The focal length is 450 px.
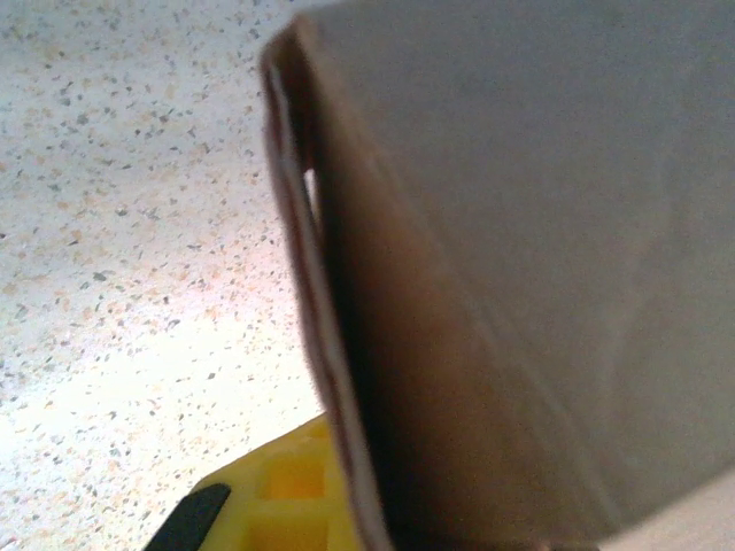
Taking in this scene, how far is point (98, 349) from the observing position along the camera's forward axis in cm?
17.8

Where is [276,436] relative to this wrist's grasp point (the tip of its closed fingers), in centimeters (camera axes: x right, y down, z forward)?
(-5.5, 6.2, 17.1)

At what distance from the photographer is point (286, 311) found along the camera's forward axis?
0.25 m

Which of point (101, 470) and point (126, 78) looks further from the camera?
point (101, 470)

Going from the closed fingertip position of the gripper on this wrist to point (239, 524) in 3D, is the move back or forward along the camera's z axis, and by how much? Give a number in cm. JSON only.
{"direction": "back", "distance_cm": 3.8}

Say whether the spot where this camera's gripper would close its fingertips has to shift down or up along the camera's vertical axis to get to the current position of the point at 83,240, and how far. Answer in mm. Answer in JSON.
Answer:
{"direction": "up", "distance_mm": 47}

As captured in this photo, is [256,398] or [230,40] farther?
[256,398]

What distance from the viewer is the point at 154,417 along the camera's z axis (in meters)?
0.20

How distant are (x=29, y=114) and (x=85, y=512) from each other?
16.0 cm

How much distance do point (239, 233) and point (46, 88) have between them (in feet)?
0.30

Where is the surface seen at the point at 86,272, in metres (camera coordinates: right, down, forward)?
(-0.107, -0.001, 0.169)

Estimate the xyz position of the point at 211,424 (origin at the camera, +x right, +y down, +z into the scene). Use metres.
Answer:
(-0.080, 0.076, 0.228)

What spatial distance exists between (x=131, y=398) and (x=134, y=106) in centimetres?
12.1

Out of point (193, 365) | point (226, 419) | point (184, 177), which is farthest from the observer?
point (226, 419)

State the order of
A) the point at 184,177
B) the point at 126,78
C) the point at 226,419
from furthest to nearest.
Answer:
the point at 226,419, the point at 184,177, the point at 126,78

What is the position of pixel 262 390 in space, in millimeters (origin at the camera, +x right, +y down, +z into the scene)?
(-58, 64, 248)

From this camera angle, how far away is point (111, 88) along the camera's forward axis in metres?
0.16

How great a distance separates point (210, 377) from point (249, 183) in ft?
0.32

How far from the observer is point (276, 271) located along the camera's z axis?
0.778 ft

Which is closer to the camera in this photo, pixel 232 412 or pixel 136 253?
pixel 136 253

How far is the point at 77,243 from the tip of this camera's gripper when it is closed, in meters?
0.14

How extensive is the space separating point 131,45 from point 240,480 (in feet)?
0.55

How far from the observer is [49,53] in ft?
0.48

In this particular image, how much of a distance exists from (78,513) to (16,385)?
67 mm

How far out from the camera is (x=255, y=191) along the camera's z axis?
217 mm

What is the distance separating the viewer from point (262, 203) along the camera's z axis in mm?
221

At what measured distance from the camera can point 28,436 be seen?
0.546 feet
